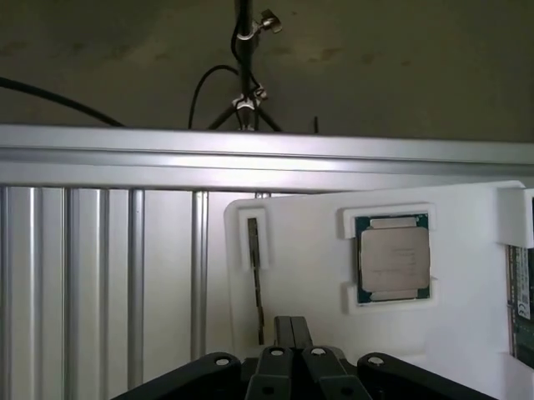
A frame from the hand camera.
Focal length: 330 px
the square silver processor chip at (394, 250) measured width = 1.6 inches
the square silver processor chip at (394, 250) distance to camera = 7.6 inches
